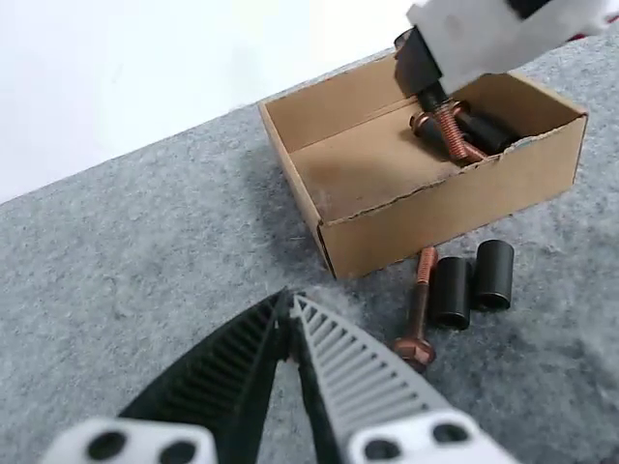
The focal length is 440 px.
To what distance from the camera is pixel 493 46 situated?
0.18 meters

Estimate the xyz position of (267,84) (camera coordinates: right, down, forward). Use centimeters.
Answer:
(-4.3, -15.1, 44.6)

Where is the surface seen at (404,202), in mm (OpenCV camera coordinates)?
(47, -15, 218)

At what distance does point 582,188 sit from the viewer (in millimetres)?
253

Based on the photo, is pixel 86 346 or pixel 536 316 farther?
pixel 86 346

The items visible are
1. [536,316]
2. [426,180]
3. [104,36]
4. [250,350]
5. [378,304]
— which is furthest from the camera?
[104,36]

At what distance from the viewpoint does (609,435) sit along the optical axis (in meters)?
0.16

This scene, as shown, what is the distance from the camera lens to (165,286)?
29.1 cm

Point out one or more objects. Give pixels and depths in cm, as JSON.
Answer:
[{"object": "bolt", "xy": [419, 311], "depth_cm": 21.5}]

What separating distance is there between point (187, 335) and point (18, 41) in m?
0.30

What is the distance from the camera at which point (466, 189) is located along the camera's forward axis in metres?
0.23

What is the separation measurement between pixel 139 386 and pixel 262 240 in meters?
0.12

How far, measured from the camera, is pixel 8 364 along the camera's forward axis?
0.28 m

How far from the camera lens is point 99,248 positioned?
0.34 meters

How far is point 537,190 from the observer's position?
0.24 metres

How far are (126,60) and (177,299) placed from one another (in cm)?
24.3

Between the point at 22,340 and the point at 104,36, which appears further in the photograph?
the point at 104,36
